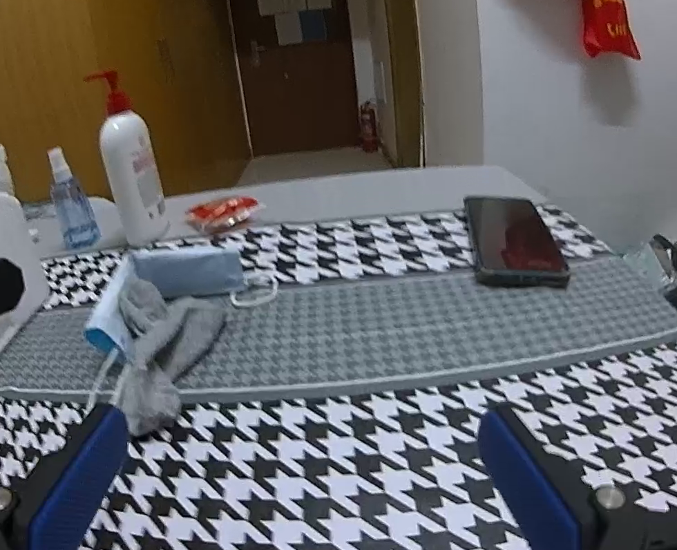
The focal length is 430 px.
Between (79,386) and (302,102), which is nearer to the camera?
(79,386)

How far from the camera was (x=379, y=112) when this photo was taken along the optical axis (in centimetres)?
344.8

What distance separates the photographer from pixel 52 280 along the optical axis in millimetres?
387

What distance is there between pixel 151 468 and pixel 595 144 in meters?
1.61

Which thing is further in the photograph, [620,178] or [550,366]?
[620,178]

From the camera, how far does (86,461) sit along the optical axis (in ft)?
0.25

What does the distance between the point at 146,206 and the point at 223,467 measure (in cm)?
32.5

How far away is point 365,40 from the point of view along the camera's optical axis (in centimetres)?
340.3

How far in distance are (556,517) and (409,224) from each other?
14.35 inches

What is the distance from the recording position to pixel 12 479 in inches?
6.61

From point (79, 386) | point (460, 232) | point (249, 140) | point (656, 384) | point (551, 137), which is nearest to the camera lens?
point (656, 384)

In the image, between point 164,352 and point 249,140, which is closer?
point 164,352

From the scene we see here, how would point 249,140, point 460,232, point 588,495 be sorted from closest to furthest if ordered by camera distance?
point 588,495 → point 460,232 → point 249,140

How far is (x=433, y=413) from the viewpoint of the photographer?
0.21 m

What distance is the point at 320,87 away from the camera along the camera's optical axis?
3.62 metres

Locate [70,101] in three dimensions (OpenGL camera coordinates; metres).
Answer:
(-0.963, 0.648, -1.230)

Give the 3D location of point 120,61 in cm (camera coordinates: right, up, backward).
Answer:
(-83.6, 85.4, -135.2)

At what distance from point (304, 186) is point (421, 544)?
0.47 meters

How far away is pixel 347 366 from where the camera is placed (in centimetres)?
24.8

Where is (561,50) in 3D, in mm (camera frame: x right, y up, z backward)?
(752, 738, -1118)

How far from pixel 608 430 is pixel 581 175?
1.44m

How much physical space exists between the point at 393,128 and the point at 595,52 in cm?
191.3

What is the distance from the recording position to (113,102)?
1.221 feet
